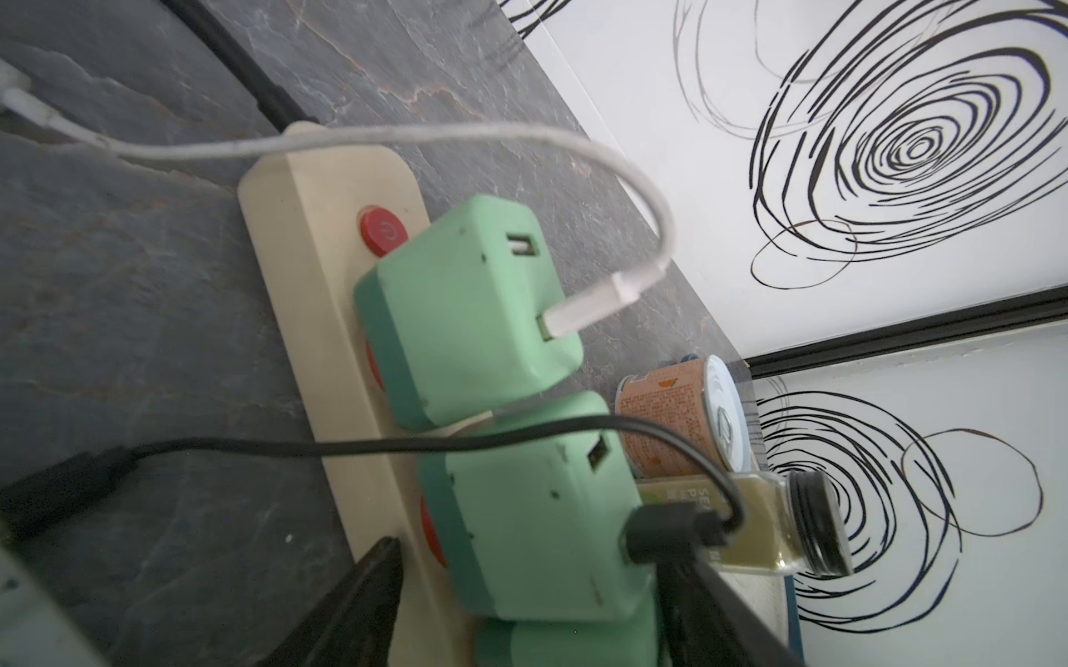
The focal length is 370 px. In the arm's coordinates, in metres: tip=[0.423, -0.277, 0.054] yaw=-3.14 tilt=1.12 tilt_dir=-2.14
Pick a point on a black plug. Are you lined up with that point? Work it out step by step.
Black plug: at (670, 531)
Going straight down, the gripper lands at: (530, 548)
Gap right in the picture ≈ -0.002 m
Gap up in the picture ≈ 0.005 m
Picture right, in the arm's axes = (cos(yaw), sin(yaw)) = (cos(-3.14), sin(-3.14)) = (-1.000, -0.002)
Picture up, in the arm's axes = (-sin(yaw), cos(yaw)) = (0.002, -1.000)
Move = gap right · picture right + gap up · picture up = -0.002 · (-1.000, -0.002) + 0.005 · (0.002, -1.000) = (0.002, -0.005) m
Goal = tip + move = (0.423, -0.277) + (0.002, -0.005) = (0.425, -0.282) m
Length of the move = √(0.002² + (-0.005)²) = 0.005 m
Lined up (within 0.02 m)? 0.005 < 0.02, so yes
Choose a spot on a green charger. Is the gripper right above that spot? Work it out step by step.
Green charger: at (520, 519)
Going straight down, the gripper lands at: (530, 548)
Gap right in the picture ≈ -0.019 m
Gap up in the picture ≈ 0.007 m
Picture right, in the arm's axes = (cos(yaw), sin(yaw)) = (cos(-3.14), sin(-3.14)) = (-1.000, -0.002)
Picture up, in the arm's axes = (-sin(yaw), cos(yaw)) = (0.002, -1.000)
Move = gap right · picture right + gap up · picture up = -0.019 · (-1.000, -0.002) + 0.007 · (0.002, -1.000) = (0.019, -0.007) m
Goal = tip + move = (0.423, -0.277) + (0.019, -0.007) = (0.442, -0.284) m
Length of the move = √(0.019² + (-0.007)²) = 0.02025 m
Lined up (within 0.02 m)? 0.02025 ≥ 0.02, so no
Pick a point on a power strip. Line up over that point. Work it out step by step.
Power strip: at (312, 230)
Going straight down, the gripper lands at: (530, 548)
Gap right in the picture ≈ -0.059 m
Gap up in the picture ≈ 0.070 m
Picture right, in the arm's axes = (cos(yaw), sin(yaw)) = (cos(-3.14), sin(-3.14)) = (-1.000, -0.002)
Picture up, in the arm's axes = (-sin(yaw), cos(yaw)) = (0.002, -1.000)
Move = gap right · picture right + gap up · picture up = -0.059 · (-1.000, -0.002) + 0.070 · (0.002, -1.000) = (0.059, -0.070) m
Goal = tip + move = (0.423, -0.277) + (0.059, -0.070) = (0.482, -0.347) m
Length of the move = √(0.059² + (-0.070)²) = 0.092 m
Lined up to begin with (within 0.02 m)? 0.092 ≥ 0.02, so no
